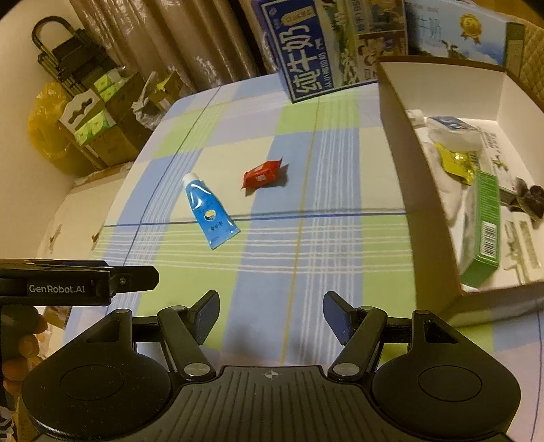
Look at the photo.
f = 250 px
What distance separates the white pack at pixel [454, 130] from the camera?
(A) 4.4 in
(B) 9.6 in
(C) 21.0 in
(B) 9.6 in
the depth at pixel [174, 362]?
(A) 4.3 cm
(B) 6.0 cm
(B) 6.0 cm
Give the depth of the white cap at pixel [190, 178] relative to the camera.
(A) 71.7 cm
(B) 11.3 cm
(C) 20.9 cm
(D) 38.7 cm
(D) 38.7 cm
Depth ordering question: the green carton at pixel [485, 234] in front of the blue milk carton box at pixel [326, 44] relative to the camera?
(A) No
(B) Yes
(B) Yes
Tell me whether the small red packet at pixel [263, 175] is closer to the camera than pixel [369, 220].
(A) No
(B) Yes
(A) No
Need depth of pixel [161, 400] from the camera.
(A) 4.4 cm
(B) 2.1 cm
(A) 4.4 cm
